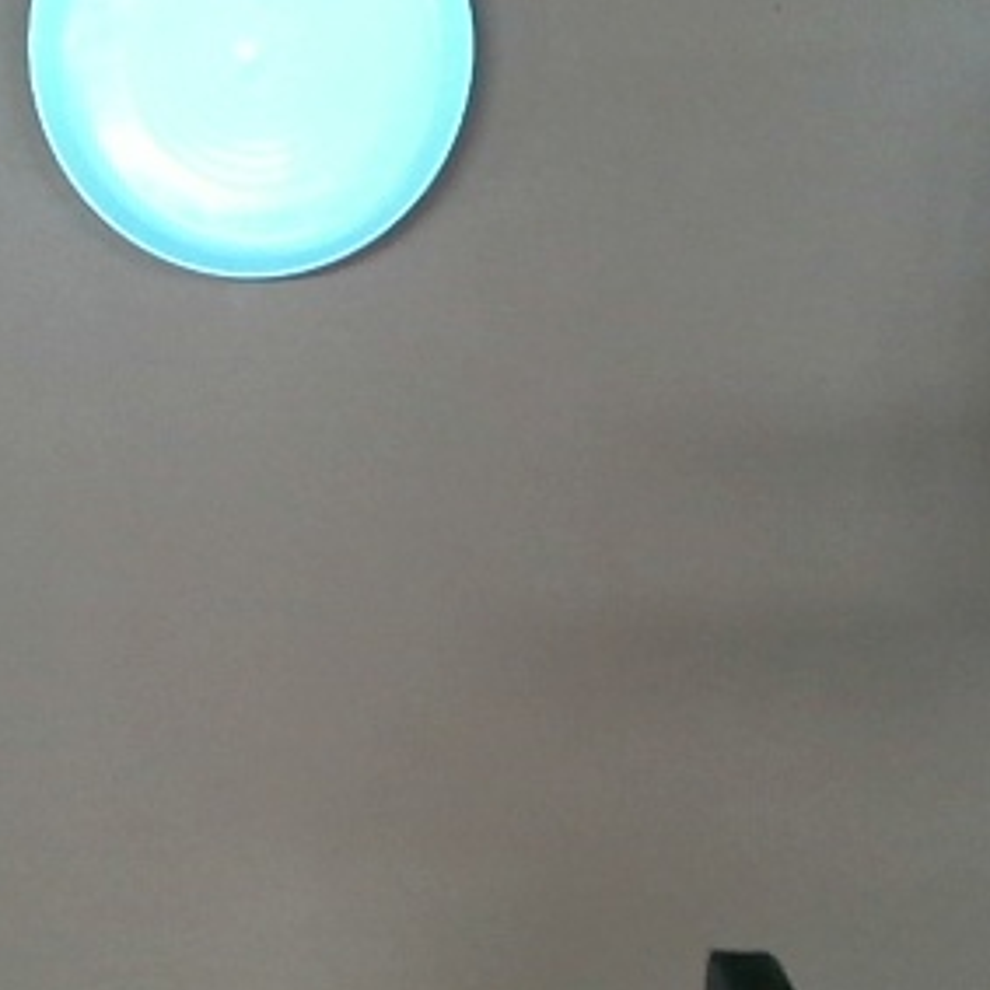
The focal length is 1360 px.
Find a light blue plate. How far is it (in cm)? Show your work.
Position in the image: (250, 19)
Edge pixels: (29, 47), (474, 47)
Size in pixels = 474 - 29 = 445 px
Real size ≈ 18.4 cm
Distance = focal length × real size / size in pixels = 1360 × 18.4 / 445 = 56.2 cm
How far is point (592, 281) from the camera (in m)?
0.584
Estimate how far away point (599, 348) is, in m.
0.589
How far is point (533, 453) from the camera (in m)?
0.598
